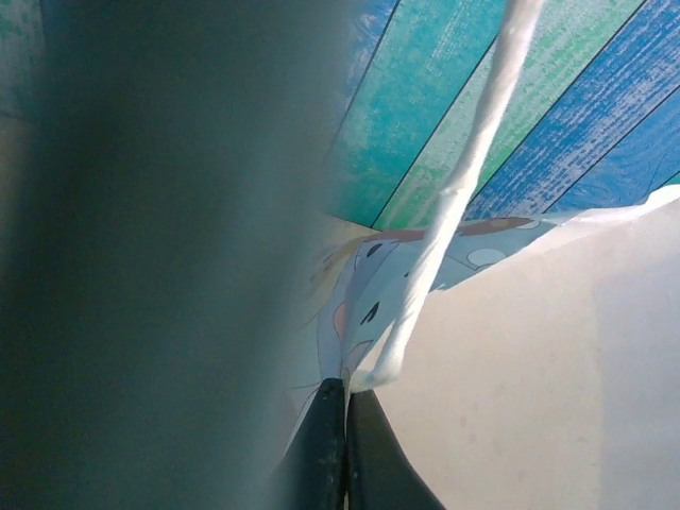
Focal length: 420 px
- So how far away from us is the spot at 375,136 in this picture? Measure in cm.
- Approx. 45.1 cm.
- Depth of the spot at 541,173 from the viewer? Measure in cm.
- Approx. 48.2 cm.
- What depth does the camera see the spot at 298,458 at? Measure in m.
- Approx. 0.061 m.
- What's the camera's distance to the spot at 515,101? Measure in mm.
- Approx. 416 mm.
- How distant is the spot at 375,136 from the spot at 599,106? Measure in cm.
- Approx. 22.9 cm.
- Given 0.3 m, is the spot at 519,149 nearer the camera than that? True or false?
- False.
